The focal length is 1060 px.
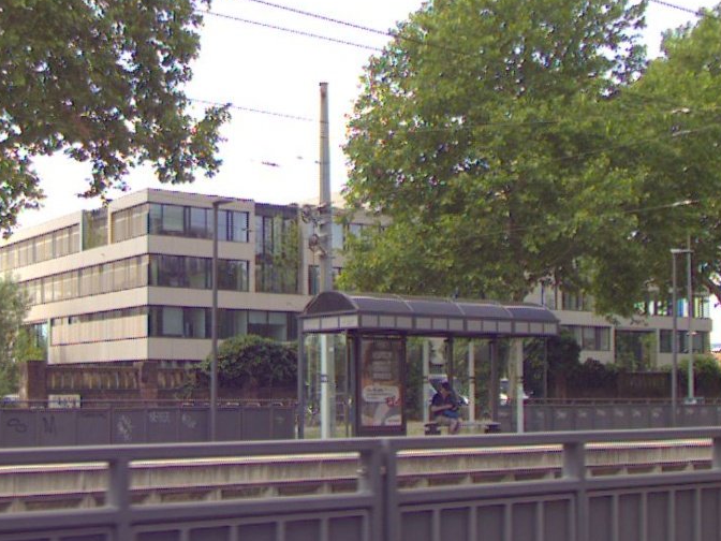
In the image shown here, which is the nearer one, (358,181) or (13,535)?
(13,535)

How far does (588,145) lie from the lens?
117ft

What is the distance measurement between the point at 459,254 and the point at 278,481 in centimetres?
2138

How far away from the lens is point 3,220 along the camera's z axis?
3193 centimetres

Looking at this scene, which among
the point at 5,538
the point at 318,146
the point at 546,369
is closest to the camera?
the point at 5,538

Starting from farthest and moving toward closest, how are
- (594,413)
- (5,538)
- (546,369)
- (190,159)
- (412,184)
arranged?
(546,369)
(412,184)
(190,159)
(594,413)
(5,538)

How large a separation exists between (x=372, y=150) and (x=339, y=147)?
270 centimetres

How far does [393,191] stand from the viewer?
3801 cm

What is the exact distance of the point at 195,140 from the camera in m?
28.9

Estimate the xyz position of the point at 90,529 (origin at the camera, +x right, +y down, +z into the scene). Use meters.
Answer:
(-3.27, 3.03, 12.36)

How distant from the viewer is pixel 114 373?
3896 cm

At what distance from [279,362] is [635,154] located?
15739mm

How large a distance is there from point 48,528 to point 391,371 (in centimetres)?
1167

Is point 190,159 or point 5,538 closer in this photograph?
point 5,538

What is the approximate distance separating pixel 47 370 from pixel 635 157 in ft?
68.3

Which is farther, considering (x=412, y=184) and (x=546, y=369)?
(x=546, y=369)

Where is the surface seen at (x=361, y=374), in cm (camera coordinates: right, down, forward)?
(-4, 208, 2234)

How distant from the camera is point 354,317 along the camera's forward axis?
20023 mm

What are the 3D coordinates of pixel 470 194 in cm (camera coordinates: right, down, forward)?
(337, -232, 3595)

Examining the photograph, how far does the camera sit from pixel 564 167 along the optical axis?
36.1 metres

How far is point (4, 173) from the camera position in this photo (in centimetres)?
3298

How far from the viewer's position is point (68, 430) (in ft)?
58.7

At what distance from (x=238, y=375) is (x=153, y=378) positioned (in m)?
3.92
